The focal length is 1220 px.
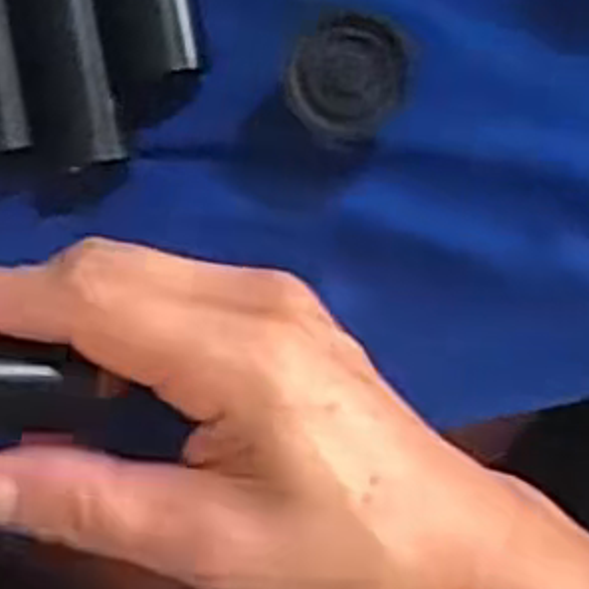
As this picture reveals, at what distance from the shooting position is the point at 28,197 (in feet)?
1.185

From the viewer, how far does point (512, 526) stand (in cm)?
31.4

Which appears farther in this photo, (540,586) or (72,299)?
(540,586)

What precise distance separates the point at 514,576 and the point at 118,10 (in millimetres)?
185

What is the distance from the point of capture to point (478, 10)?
341 mm

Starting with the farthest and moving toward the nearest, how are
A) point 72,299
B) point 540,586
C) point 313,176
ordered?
point 313,176 → point 540,586 → point 72,299

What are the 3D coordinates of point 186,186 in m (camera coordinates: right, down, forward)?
(-0.032, -0.032, 0.355)

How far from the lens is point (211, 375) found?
0.924 ft

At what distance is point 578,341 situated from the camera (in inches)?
13.53

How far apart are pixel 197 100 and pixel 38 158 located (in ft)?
0.160

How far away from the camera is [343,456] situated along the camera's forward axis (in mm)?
292

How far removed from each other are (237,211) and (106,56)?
0.191 feet

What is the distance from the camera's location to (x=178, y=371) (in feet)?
0.928

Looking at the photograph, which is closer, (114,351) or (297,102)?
(114,351)

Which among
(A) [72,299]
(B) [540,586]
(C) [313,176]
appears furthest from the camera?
(C) [313,176]

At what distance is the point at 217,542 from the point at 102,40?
0.470ft

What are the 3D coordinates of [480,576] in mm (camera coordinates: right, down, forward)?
(45, 68, 308)

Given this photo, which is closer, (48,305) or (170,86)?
(48,305)

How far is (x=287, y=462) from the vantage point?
285 millimetres

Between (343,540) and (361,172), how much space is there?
0.104m

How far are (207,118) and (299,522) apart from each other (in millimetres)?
123

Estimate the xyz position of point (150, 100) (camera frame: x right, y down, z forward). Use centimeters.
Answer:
(-4.2, -5.7, 35.3)

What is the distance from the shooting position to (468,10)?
341mm
